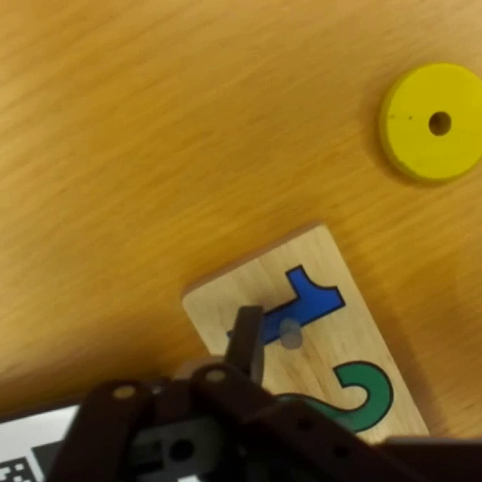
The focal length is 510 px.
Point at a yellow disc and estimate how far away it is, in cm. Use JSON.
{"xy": [438, 114], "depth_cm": 16.4}
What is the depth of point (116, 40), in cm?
15.7
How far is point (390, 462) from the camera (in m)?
0.08
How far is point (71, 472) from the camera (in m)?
0.09
